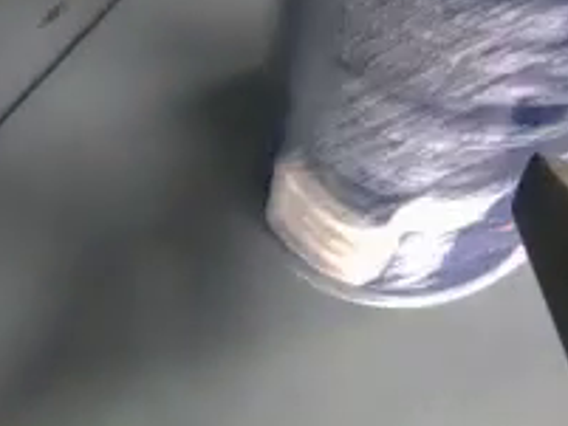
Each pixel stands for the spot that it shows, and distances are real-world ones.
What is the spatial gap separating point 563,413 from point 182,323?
83 millimetres

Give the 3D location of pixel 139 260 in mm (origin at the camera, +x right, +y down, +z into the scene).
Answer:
(-34, 11, 215)

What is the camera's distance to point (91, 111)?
22.6cm

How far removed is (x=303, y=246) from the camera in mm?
209

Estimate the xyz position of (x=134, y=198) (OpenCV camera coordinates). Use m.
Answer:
(-0.036, -0.003, 0.220)

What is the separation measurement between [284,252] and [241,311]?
1.7 centimetres

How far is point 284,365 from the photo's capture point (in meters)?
0.211

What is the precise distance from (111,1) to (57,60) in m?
0.021

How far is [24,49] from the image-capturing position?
0.694 feet

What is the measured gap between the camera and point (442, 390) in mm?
213

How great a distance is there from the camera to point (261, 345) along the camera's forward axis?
0.695 feet

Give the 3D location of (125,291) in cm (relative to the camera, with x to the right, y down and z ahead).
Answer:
(-3.7, 1.8, 21.2)

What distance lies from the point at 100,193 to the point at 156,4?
0.054 m

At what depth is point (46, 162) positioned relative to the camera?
22.0 cm

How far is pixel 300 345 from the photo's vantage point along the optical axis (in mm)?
213

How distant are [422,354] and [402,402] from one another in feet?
0.039

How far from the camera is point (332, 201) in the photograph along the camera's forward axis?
18.7 cm
